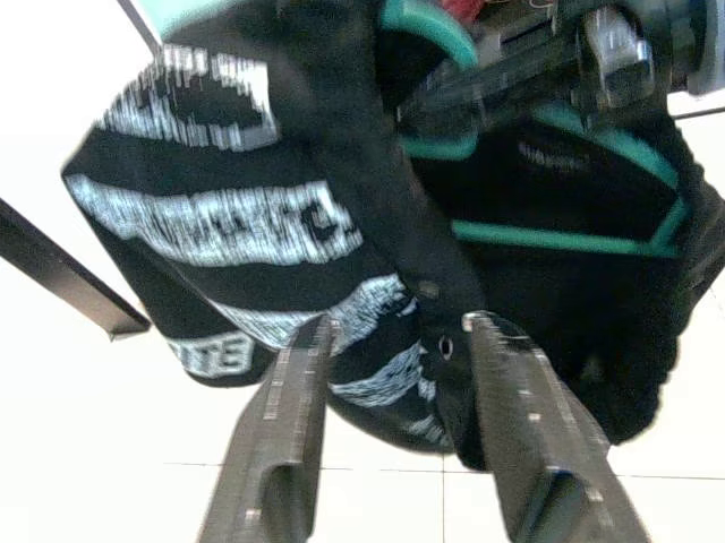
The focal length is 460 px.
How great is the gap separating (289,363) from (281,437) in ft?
0.058

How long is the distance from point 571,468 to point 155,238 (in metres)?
0.253

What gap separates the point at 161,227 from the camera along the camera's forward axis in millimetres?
258

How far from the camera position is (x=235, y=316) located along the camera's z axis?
29.4 cm

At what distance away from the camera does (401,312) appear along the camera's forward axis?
272mm

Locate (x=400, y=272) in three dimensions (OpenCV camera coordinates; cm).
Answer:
(2.6, 0.4, 24.7)

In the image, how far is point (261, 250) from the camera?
24.8cm

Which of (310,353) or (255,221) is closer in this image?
(310,353)

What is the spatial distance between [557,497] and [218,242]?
8.55 inches

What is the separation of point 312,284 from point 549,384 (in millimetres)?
188

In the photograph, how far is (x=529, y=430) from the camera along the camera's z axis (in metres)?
0.073

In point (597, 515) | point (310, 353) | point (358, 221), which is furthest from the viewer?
point (358, 221)

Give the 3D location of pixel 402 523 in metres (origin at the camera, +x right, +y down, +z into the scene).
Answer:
(0.091, 0.467, 0.806)

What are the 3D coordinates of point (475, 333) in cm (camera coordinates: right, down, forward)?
(2.8, 1.6, 10.2)

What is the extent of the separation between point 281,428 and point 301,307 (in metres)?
0.199

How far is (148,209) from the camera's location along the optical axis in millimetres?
253

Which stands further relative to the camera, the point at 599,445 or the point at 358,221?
the point at 358,221

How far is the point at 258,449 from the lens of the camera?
68 millimetres

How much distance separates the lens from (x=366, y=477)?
854 mm

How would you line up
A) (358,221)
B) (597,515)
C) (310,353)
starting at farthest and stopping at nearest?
(358,221)
(310,353)
(597,515)

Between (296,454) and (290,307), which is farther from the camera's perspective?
(290,307)

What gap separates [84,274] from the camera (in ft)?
3.457
